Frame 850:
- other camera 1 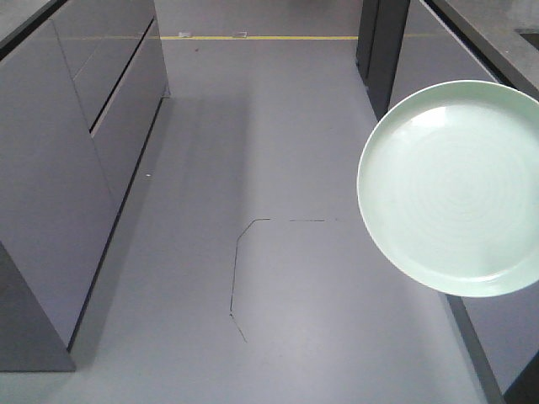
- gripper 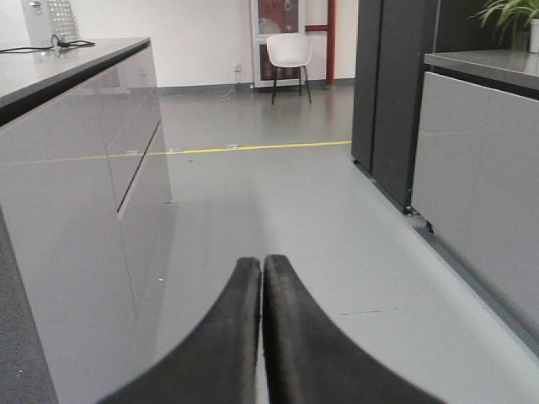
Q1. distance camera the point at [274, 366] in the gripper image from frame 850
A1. Approx. 9 cm.

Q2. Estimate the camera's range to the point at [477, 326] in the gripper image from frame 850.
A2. Approx. 139 cm.

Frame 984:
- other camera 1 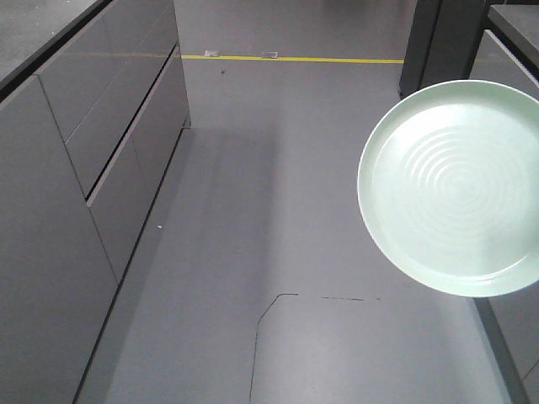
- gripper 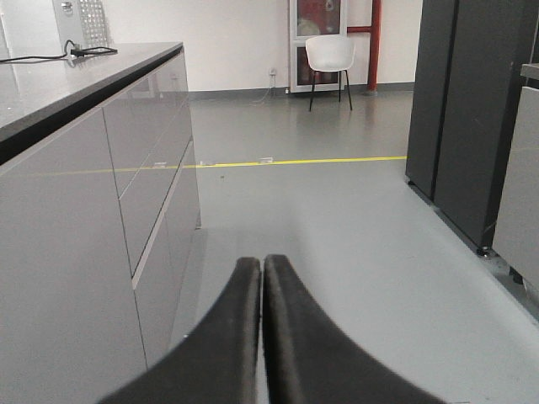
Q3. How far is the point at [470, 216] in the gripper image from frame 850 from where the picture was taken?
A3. Approx. 156 cm.

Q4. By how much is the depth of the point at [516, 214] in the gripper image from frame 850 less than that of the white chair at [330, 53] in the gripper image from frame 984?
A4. 316 cm.

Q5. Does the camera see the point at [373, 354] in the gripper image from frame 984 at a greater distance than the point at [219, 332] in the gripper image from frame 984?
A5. Yes.

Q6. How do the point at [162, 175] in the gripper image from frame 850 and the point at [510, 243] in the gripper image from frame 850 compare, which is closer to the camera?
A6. The point at [510, 243] in the gripper image from frame 850.

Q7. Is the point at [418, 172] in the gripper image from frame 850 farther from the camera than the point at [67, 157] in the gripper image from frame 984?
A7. Yes.

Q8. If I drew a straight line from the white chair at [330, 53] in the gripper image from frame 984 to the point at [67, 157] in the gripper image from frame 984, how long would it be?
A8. Approx. 424 cm.

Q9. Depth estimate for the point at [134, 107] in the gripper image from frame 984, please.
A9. Approx. 95 cm.

